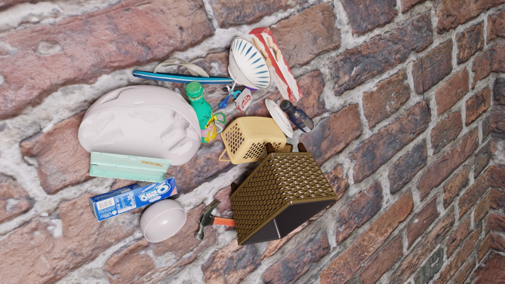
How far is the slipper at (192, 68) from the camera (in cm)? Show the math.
Opposite edges: (132, 71), (232, 81)
Physical size parallel to the image plane ≈ 27.4 cm
Size in pixels = √((232 − 132)² + (81 − 71)²) = 100 px
Focal length ≈ 360 px
Depth = focal length × physical size / size in pixels = 360 × 27.4 / 100 = 98.6 cm
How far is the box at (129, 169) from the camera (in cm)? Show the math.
Opposite edges: (90, 163), (167, 171)
Physical size parallel to the image plane ≈ 19.5 cm
Size in pixels = √((167 − 90)² + (171 − 163)²) = 77 px
Depth = focal length × physical size / size in pixels = 360 × 19.5 / 77 = 91.2 cm
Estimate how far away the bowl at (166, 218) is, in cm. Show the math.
Opposite edges: (140, 220), (186, 220)
Physical size parallel to the image plane ≈ 13.2 cm
Size in pixels = 186 − 140 = 46 px
Depth = focal length × physical size / size in pixels = 360 × 13.2 / 46 = 103.3 cm
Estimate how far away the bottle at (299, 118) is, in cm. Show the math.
Opposite edges: (281, 101), (312, 129)
Physical size parallel to the image plane ≈ 14.9 cm
Size in pixels = √((312 − 281)² + (129 − 101)²) = 42 px
Depth = focal length × physical size / size in pixels = 360 × 14.9 / 42 = 127.7 cm
